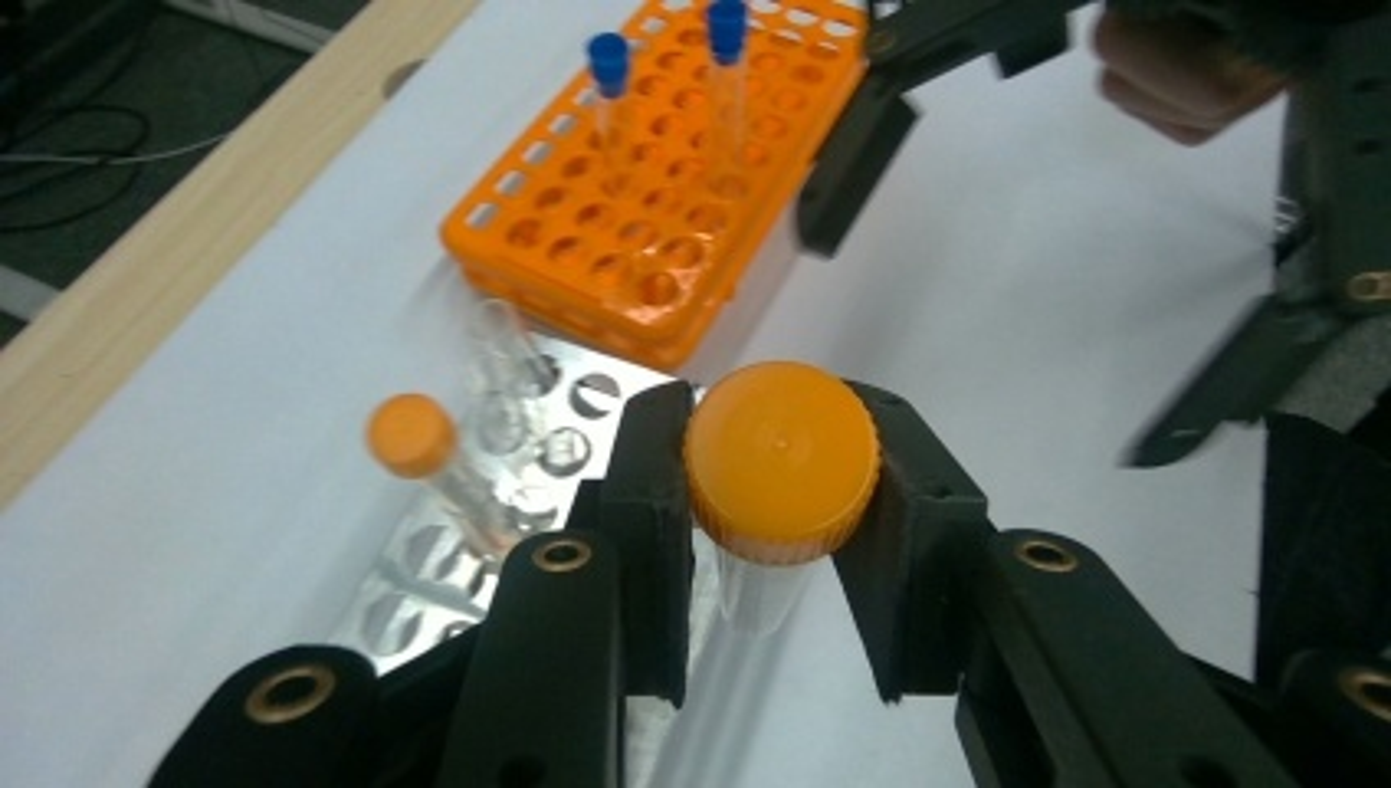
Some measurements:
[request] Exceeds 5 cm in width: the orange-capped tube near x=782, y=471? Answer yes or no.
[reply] no
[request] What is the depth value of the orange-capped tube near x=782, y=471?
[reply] Approximately 8.2 cm.
